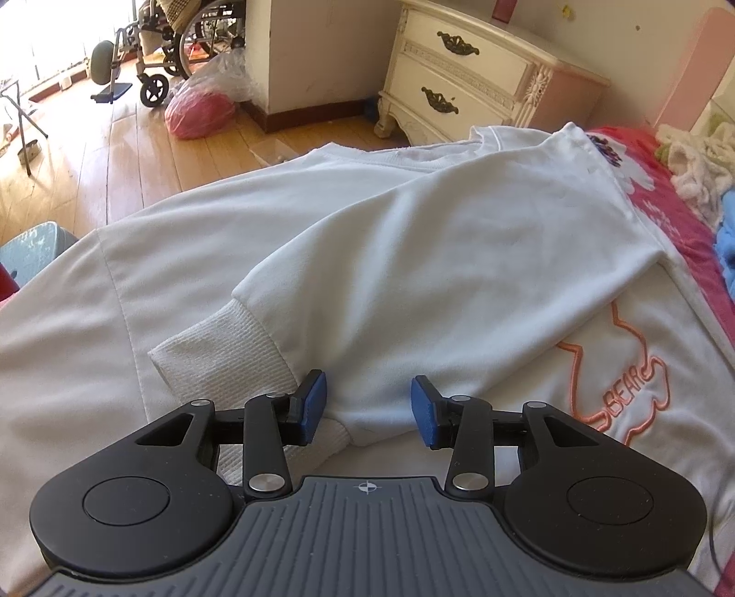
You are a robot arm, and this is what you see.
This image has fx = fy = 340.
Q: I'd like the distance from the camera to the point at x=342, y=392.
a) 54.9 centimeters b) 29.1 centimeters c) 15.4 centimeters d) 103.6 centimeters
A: c)
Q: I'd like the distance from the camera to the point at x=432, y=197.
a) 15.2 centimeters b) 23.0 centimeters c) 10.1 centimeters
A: b)
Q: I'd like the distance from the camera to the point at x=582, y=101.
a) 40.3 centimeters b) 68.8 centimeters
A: b)
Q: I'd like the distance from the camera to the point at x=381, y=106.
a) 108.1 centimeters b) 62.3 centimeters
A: a)
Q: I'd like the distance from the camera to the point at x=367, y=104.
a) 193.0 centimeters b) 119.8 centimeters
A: b)
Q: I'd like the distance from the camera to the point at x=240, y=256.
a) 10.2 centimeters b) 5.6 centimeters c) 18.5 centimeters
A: c)
